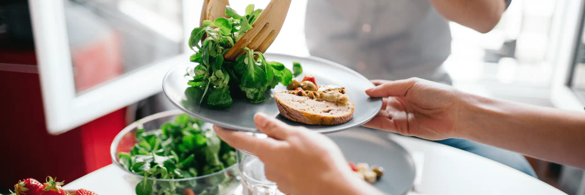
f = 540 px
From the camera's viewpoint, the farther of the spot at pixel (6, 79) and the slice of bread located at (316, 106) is the spot at pixel (6, 79).
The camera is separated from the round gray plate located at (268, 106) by 0.684 m.
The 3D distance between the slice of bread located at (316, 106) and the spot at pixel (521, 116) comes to 0.293 m.
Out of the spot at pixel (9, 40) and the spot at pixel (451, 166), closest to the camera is the spot at pixel (451, 166).
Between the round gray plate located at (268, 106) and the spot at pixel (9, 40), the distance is 0.577 m.
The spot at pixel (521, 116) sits 0.748 m from the camera.
